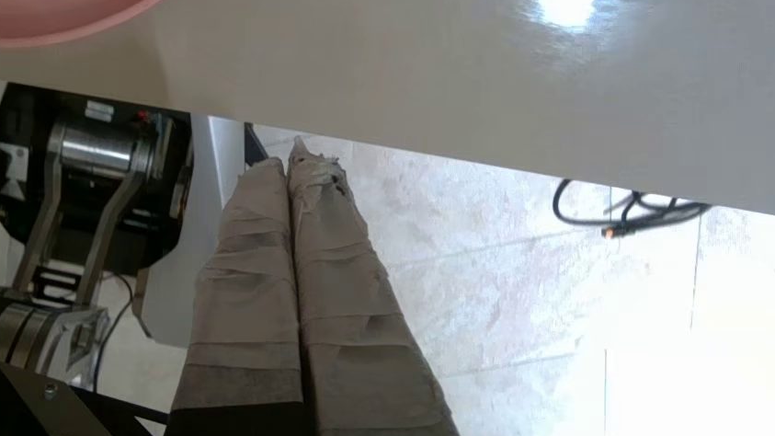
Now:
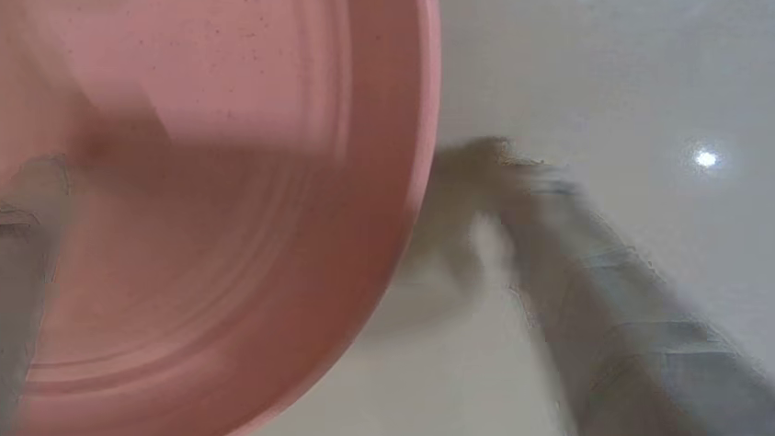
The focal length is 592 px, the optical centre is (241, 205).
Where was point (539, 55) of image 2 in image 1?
out of view
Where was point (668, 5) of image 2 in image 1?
out of view
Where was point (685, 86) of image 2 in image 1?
out of view
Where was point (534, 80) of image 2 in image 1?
out of view
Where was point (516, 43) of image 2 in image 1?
out of view
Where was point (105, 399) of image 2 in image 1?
out of view
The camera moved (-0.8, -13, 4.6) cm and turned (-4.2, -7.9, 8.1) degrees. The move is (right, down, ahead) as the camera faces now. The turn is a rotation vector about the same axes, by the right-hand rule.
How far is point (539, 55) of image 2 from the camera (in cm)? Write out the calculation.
Match in image 1: out of view, so can't triangulate
Depth by eye ≈ 10.4 cm
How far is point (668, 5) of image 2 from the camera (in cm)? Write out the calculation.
Match in image 1: out of view, so can't triangulate
Depth by eye ≈ 9.8 cm
